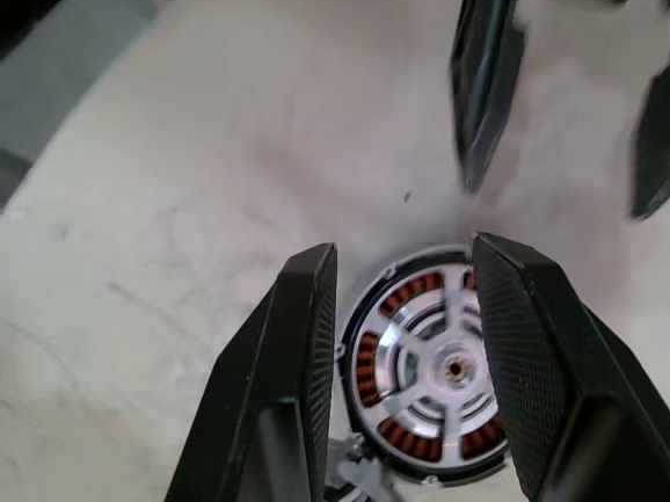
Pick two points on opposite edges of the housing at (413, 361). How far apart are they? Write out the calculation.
Physical size ≈ 8.8 cm
Edges: (395, 263), (436, 480)
Size in pixels = √((436 − 395)² + (480 − 263)²) = 221 px
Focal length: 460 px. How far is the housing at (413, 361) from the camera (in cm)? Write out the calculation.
Depth = focal length × physical size ÷ size in pixels = 460 × 8.8 ÷ 221 = 18.3 cm
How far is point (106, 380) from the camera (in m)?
0.192
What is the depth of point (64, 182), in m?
0.192
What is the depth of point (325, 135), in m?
0.211
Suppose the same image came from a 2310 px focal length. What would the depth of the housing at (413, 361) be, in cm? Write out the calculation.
Depth = focal length × physical size ÷ size in pixels = 2310 × 8.8 ÷ 221 = 92.0 cm
